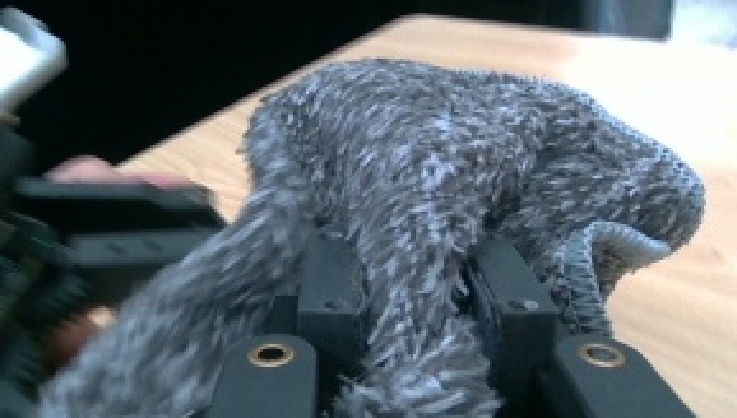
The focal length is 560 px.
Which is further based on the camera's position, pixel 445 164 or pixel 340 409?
pixel 445 164

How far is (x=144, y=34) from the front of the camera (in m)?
0.997

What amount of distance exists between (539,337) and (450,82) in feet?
0.227

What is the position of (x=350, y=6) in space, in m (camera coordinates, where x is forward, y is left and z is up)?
(1.380, 0.044, 0.496)

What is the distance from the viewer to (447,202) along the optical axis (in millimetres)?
87

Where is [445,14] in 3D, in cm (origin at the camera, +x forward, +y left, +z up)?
(145.9, -19.7, 50.3)

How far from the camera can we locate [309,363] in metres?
0.067

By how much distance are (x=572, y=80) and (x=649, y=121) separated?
0.086 metres

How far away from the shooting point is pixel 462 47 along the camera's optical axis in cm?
55.1

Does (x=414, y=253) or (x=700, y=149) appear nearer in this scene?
(x=414, y=253)

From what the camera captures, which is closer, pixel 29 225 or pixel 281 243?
pixel 281 243

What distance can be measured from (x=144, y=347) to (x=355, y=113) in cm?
5.9

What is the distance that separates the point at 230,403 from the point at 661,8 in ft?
6.520

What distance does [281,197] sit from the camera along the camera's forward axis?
0.101 meters

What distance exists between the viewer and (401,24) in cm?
64.4

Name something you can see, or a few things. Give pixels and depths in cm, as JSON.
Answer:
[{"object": "grey cloth", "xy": [457, 197], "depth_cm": 8.8}]

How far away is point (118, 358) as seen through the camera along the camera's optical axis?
0.287 feet

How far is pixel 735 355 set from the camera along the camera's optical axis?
226mm
